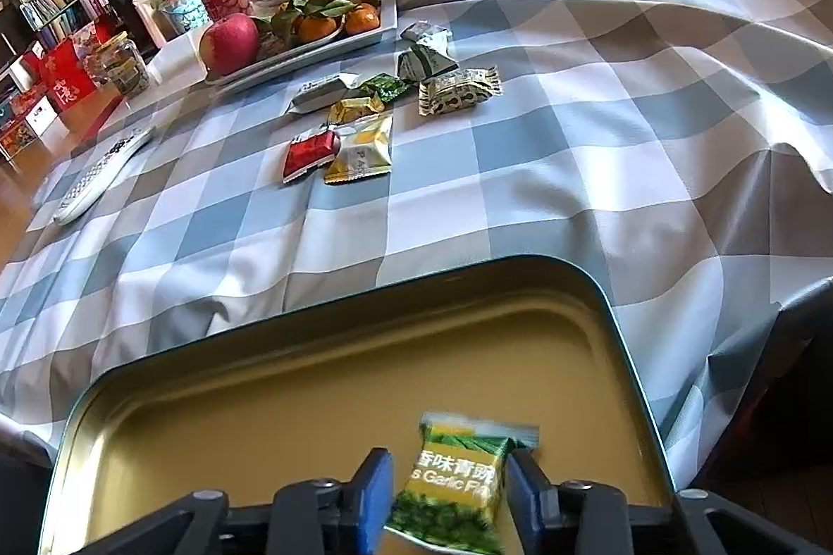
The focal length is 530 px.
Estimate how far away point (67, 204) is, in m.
0.48
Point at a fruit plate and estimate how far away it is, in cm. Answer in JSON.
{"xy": [330, 46], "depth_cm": 51.8}
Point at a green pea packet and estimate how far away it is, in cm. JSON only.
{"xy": [447, 507], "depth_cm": 18.6}
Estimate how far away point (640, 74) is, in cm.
37.8
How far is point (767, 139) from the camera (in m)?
0.26
